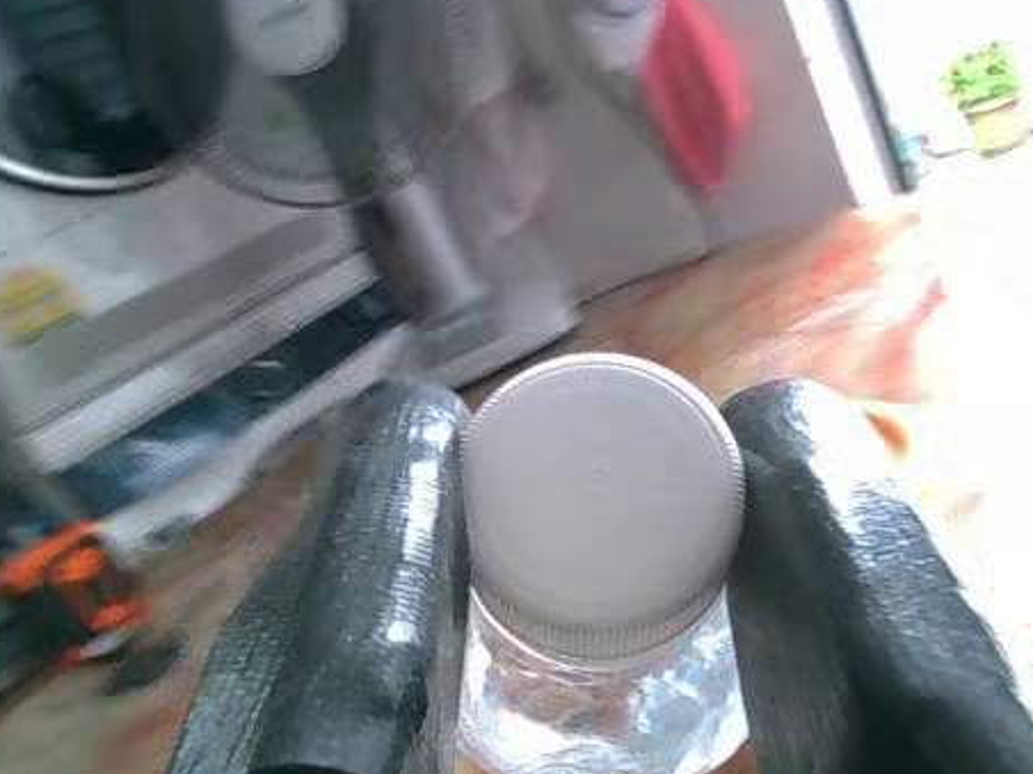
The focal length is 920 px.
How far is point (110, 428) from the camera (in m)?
1.08
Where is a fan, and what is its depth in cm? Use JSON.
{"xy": [314, 30], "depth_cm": 82.7}
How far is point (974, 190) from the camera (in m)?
0.81
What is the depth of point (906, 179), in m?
1.06
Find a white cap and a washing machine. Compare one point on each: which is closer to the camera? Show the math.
White cap: at (602, 464), depth ~ 8.7 cm
Washing machine: at (94, 316), depth ~ 107.3 cm
Comparison: 8.7 < 107.3
Closer: white cap
